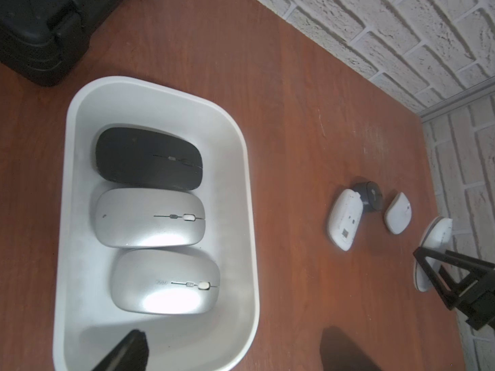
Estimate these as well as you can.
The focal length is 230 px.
Operator: Should a rope on the silver mouse at [161, 282] be pulled rightwards to centre it in the frame?
Robot: Yes
Operator: Suppose the white mouse at [398, 213] and the black mouse at [143, 158] swapped positions. From the camera's view, which side of the white mouse at [398, 213] would the black mouse at [143, 158] sit on, right or left?
Robot: Right
Operator: If the white mouse at [398, 213] and the silver mouse at [161, 282] were packed in a box in reverse order from how the photo shows them, which side would the silver mouse at [161, 282] be on, left or right?
Robot: Right
Operator: After mirroring the image top-to-bottom, is the black case at [34, 32] on the left or right side?
Robot: Left
Operator: Cutting a taut straight cable from the camera to each object, which object, the black mouse at [143, 158] or the white mouse at [398, 213], gets the shorter cable?
Robot: The black mouse
